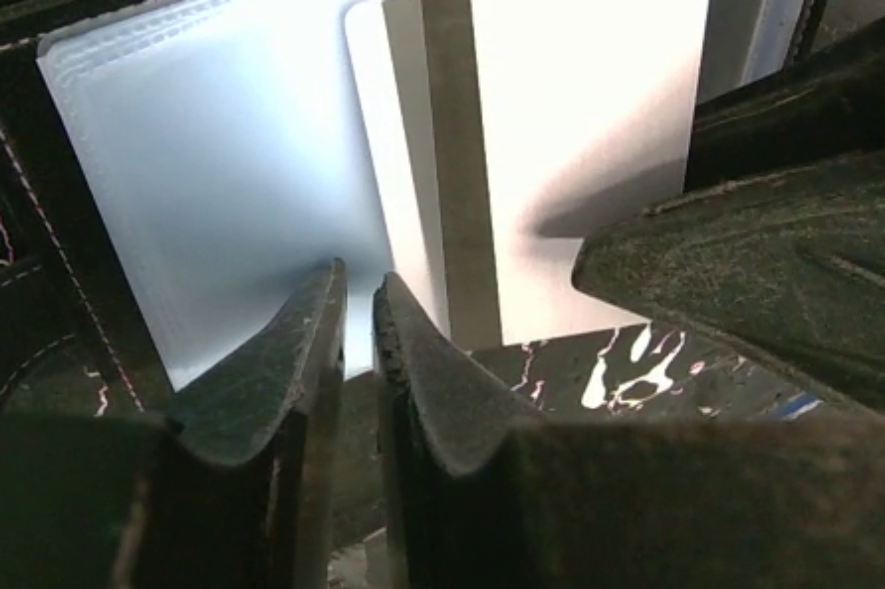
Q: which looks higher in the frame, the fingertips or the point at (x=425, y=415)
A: the fingertips
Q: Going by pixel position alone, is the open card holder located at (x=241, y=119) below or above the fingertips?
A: above
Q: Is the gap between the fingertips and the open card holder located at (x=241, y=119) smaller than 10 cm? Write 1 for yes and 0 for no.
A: 1
